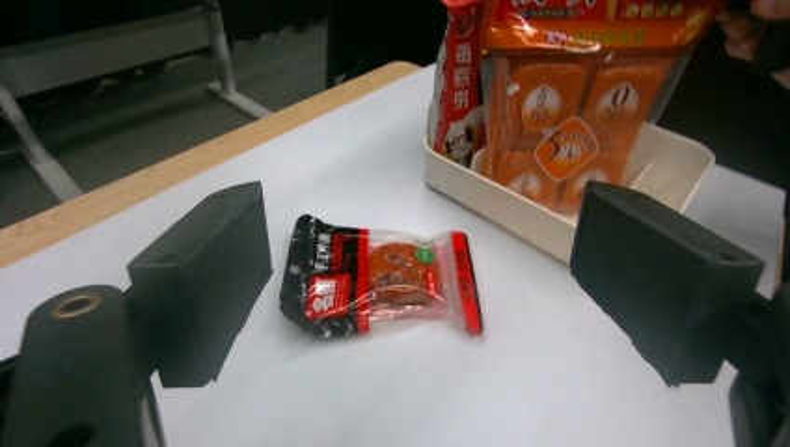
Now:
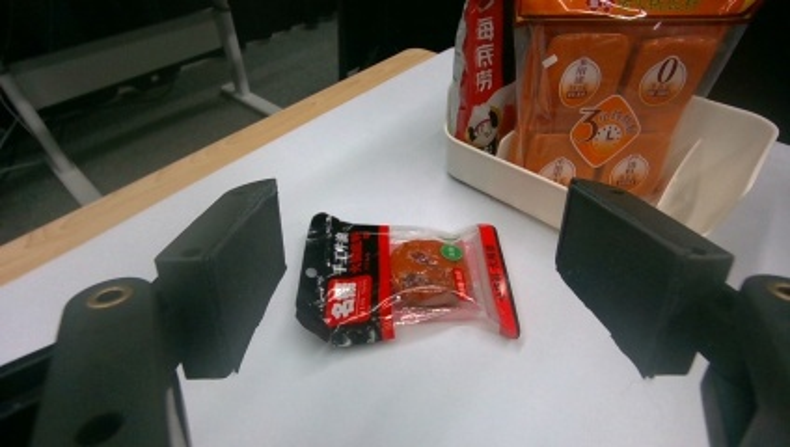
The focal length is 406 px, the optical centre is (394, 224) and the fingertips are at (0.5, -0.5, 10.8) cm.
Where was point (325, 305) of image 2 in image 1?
[306, 299]
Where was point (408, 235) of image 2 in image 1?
[386, 238]
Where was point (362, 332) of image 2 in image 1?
[340, 325]
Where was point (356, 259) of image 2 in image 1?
[337, 259]
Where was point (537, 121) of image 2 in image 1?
[504, 141]
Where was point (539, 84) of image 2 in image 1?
[504, 109]
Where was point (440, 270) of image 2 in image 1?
[414, 271]
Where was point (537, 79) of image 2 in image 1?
[502, 104]
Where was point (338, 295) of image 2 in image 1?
[319, 290]
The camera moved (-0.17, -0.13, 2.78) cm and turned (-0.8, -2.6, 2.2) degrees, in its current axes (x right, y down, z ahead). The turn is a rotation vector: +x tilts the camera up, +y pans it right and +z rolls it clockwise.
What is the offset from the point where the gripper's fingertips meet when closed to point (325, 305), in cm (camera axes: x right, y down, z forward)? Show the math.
Match in image 1: (306, 299)
Lens distortion: small, but there's too little parallax to triangulate reliably
Depth ≈ 28.2 cm
Right of the camera = (x − centre x) × depth / focal length = (325 − 394) × 28.2 / 406 = -4.8 cm
Down from the camera = (y − centre y) × depth / focal length = (305 − 224) × 28.2 / 406 = 5.6 cm
Offset = (right, down, depth) − fingertips = (-4.8, 5.6, 28.2) − (0.5, -0.5, 10.8) = (-5.3, 6.1, 17.4) cm
Between the fingers? no
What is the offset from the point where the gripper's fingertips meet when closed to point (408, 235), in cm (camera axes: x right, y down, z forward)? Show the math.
Match in image 1: (386, 238)
Lens distortion: small
Without the rotation = (386, 238) rotated by (0.8, 2.6, -2.2) degrees = (405, 232)
Parallax in x = 405 − 408 = -3 px, too small to triangulate
Depth ≈ 33.3 cm
Right of the camera = (x − centre x) × depth / focal length = (408 − 394) × 33.3 / 406 = 1.1 cm
Down from the camera = (y − centre y) × depth / focal length = (235 − 224) × 33.3 / 406 = 0.9 cm
Offset = (right, down, depth) − fingertips = (1.1, 0.9, 33.3) − (0.5, -0.5, 10.8) = (0.6, 1.4, 22.5) cm
Between the fingers? no
